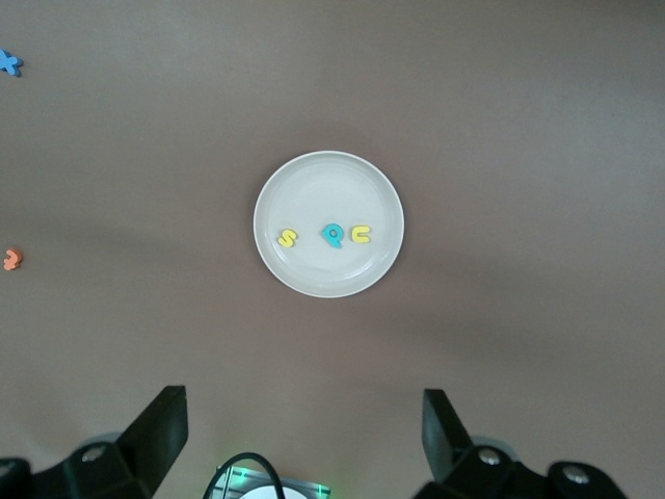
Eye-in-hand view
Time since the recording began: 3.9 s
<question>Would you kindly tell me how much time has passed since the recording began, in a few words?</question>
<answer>3.9 seconds</answer>
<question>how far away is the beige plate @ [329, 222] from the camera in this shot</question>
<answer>0.549m</answer>
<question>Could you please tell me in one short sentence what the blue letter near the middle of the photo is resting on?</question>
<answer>The blue letter is on the round pale plate.</answer>
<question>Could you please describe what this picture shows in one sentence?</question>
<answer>A robot's gripper is held above a plain brownish-grey surface with a round pale plate holding three colourful letter shapes, two more small shapes at the left edge, and a partly visible object with a dark curved band at the bottom.</answer>
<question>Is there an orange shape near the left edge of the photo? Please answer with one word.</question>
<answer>Yes</answer>
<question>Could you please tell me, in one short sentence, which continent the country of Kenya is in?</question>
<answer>Kenya is in Africa.</answer>
